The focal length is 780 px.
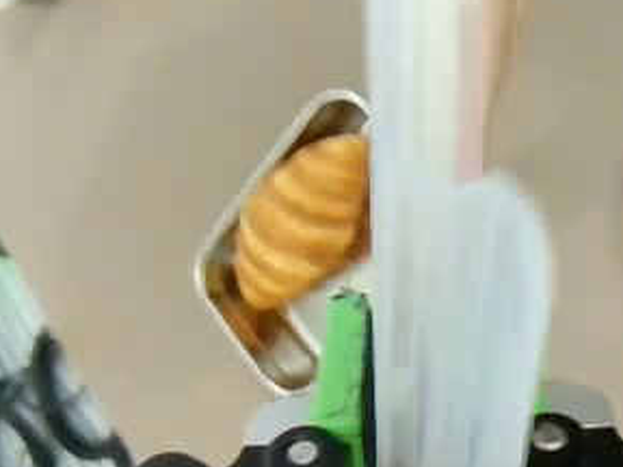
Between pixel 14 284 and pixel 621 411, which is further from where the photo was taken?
pixel 14 284

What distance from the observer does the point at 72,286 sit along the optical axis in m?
0.72

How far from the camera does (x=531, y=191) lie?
465 mm

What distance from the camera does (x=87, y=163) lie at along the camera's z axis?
70.1 cm

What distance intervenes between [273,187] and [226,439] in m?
0.24

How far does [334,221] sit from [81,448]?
2.004 feet

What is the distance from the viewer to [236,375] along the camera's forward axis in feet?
2.01

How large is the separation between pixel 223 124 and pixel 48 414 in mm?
552

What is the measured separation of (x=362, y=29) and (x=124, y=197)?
0.27 metres

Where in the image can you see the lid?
[435, 184]

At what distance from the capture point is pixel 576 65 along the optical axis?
1.451ft

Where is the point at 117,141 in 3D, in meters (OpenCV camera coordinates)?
(-0.171, -0.077, 0.675)

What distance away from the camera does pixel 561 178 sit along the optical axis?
1.488 ft

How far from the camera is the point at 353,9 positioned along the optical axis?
1.738 ft

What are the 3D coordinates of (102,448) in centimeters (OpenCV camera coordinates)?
(-26.2, 26.4, 93.1)

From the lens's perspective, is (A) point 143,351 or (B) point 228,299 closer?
(B) point 228,299

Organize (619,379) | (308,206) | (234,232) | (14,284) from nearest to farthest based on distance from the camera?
(619,379), (308,206), (234,232), (14,284)

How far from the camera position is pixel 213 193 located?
0.61 m
